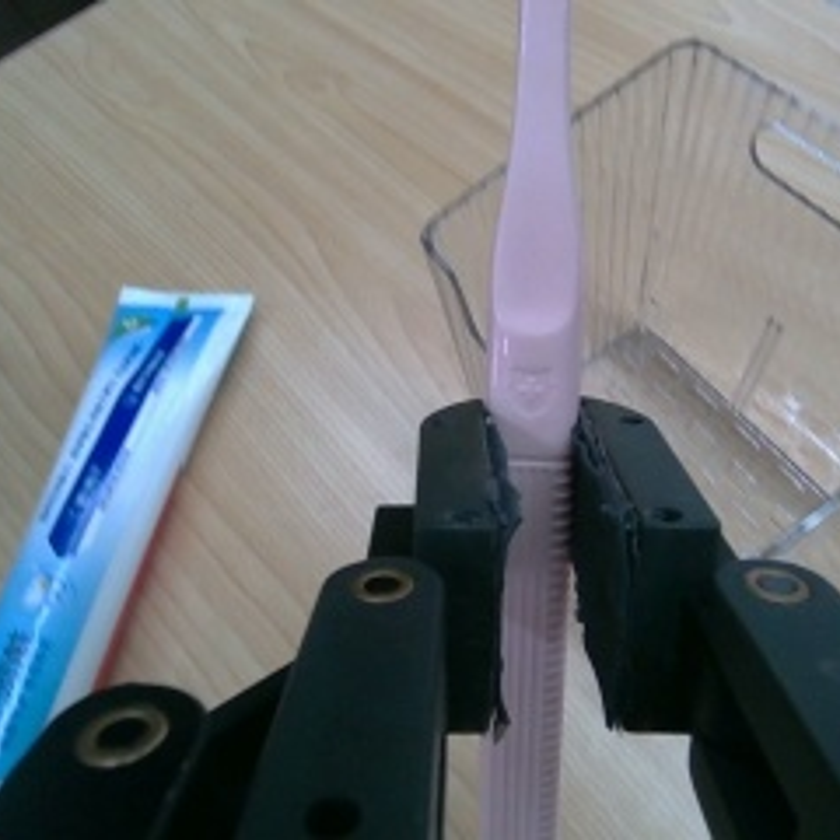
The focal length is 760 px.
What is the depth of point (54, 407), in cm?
30.5
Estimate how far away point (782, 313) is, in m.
0.229
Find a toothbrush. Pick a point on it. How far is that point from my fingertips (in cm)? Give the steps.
Where the fingertips would meet: pixel (524, 463), depth: about 11.2 cm
Toothbrush: pixel (533, 362), depth: about 9.8 cm
Ahead = object depth - fingertip depth = 9.8 - 11.2 = -1.4 cm
Right of the fingertips: about 0.0 cm
Down from the fingertips: about -1.4 cm
Distance = sqrt(ahead^2 + right^2 + down^2) = sqrt((-1.4)^2 + 0.0^2 + (-1.4)^2) = 2.0 cm
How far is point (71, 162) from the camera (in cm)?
37.5
